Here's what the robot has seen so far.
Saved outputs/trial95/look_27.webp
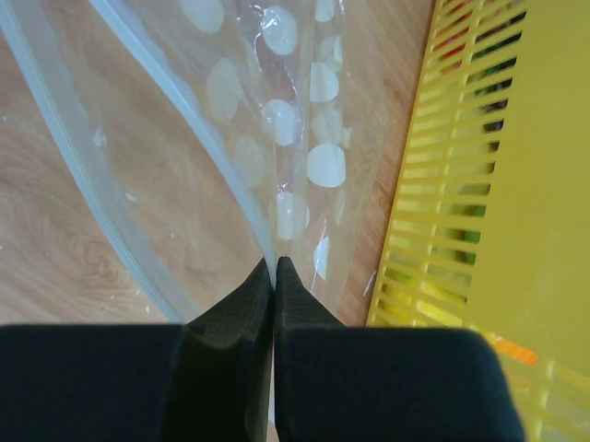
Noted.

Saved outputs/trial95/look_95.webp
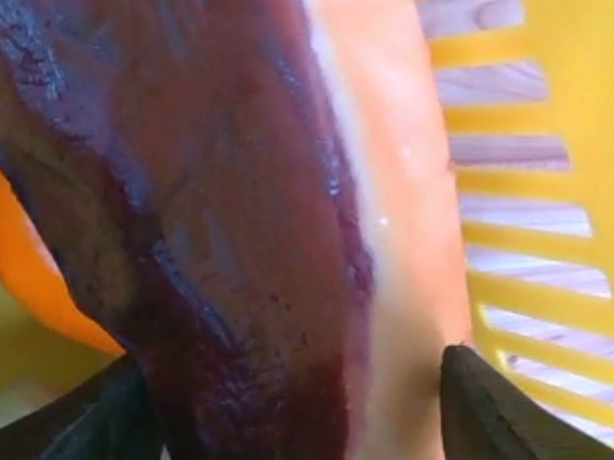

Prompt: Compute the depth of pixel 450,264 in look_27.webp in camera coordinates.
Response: About 25.4 cm.

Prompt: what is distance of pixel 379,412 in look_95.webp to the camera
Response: About 12.4 cm.

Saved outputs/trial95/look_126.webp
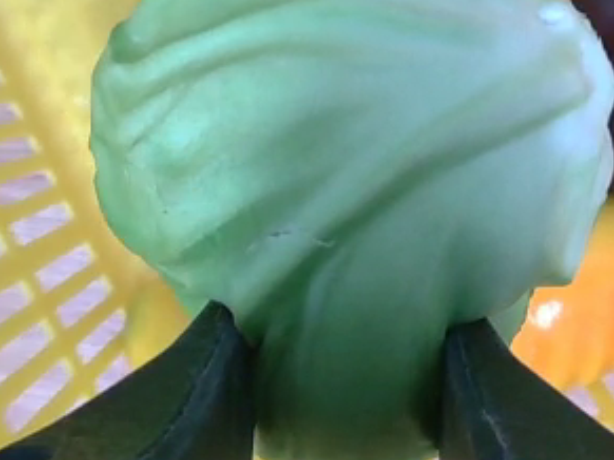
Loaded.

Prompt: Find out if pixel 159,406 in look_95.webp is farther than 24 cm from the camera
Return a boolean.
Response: False

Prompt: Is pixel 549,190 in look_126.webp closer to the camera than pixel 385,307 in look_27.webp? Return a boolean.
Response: True

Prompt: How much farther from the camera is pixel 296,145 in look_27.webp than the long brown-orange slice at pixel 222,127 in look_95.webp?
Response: 19.3 cm.

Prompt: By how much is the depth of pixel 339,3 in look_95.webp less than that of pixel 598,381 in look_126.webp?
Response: 18.6 cm.

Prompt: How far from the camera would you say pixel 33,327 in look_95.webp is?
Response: About 20.2 cm.

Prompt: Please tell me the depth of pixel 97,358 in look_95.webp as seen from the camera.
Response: About 21.1 cm.

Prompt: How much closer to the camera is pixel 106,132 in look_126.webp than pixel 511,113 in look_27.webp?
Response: 10.4 cm.

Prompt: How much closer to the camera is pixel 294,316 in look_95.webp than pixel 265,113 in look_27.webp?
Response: 17.0 cm.

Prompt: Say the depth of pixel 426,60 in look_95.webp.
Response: About 12.5 cm.

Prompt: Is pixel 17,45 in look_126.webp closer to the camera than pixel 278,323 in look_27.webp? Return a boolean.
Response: False

